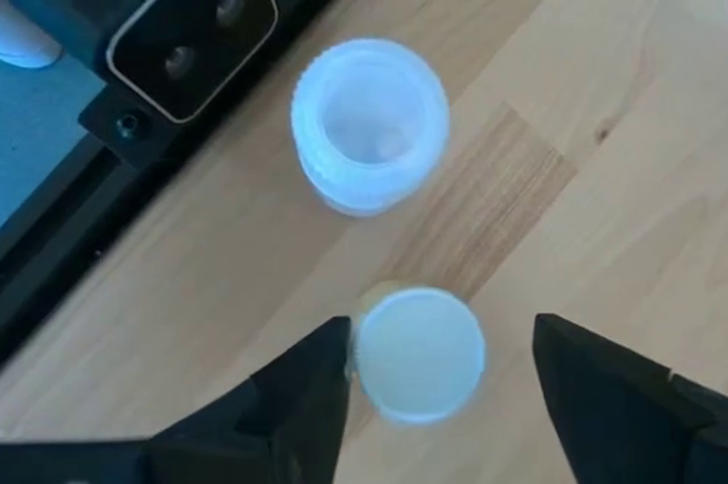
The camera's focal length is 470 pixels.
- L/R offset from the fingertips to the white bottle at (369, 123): 17 mm to the left
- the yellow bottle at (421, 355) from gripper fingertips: 20 mm
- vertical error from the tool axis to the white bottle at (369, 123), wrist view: 49 mm up
